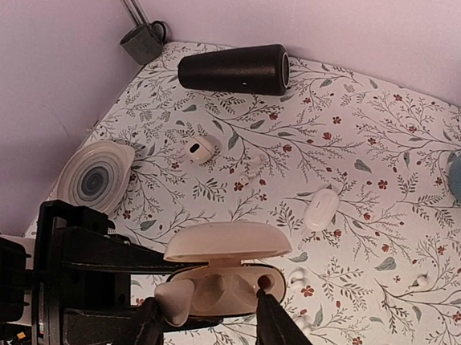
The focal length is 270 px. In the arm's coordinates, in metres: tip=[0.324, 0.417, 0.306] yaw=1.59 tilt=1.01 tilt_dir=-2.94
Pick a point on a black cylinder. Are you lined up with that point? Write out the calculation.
Black cylinder: at (256, 69)
Spot straight below the gripper: (217, 308)
Offset right in the picture ≈ 0.034 m
Offset up in the picture ≈ 0.375 m
Picture right, in the arm's axes = (cos(yaw), sin(yaw)) = (cos(1.59), sin(1.59)) = (-0.019, 1.000)
Picture up, in the arm's axes = (-sin(yaw), cos(yaw)) = (-1.000, -0.019)
Move = offset right × picture right + offset up × picture up = 0.034 × (-0.019, 1.000) + 0.375 × (-1.000, -0.019) = (-0.376, 0.027) m
New position = tip + move = (0.324, 0.417) + (-0.376, 0.027) = (-0.052, 0.444) m
Length of the move = √((-0.376)² + 0.027²) = 0.377 m
Lined up (within 0.02 m)? 0.377 ≥ 0.02, so no
